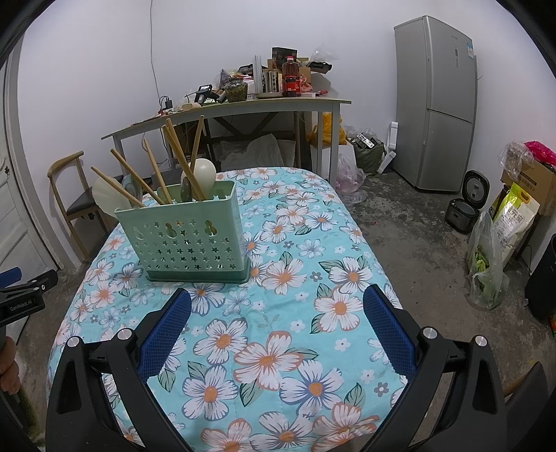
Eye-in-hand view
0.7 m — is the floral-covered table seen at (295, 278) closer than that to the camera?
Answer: Yes.
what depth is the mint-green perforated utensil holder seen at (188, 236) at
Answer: Around 0.272 m.
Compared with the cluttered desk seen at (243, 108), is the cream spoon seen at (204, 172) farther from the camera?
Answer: No.
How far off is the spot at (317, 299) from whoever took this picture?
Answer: Around 0.279 m.
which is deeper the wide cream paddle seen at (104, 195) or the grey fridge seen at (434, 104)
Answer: The grey fridge is the farther one.
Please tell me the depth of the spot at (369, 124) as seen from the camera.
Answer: 1.868 m from the camera.
